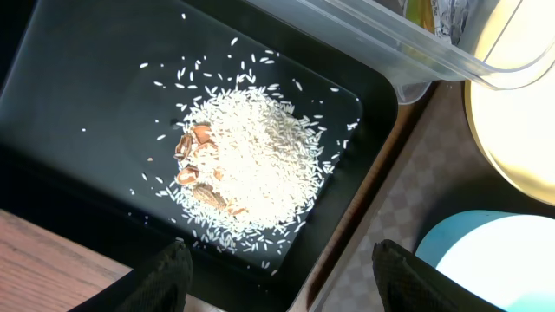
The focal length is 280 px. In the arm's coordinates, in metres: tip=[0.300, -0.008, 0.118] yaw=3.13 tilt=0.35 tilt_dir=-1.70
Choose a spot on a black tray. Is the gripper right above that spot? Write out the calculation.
Black tray: pixel (80, 87)
Spot straight below the gripper: (271, 184)
Error right in the image ≈ -0.144 m
Error up in the image ≈ 0.072 m
Image right, in the arm's axes = (cos(yaw), sin(yaw)) = (cos(3.13), sin(3.13)) = (-1.000, 0.012)
Image up, in the arm's axes = (-sin(yaw), cos(yaw)) = (-0.012, -1.000)
Move = error right × image right + error up × image up = -0.144 × (-1.000, 0.012) + 0.072 × (-0.012, -1.000) = (0.143, -0.074) m
Target = tip + move = (0.300, -0.008) + (0.143, -0.074) = (0.443, -0.082) m
Distance to move = √(0.143² + (-0.074)²) = 0.161 m
Lined up (within 0.02 m)? 0.161 ≥ 0.02, so no
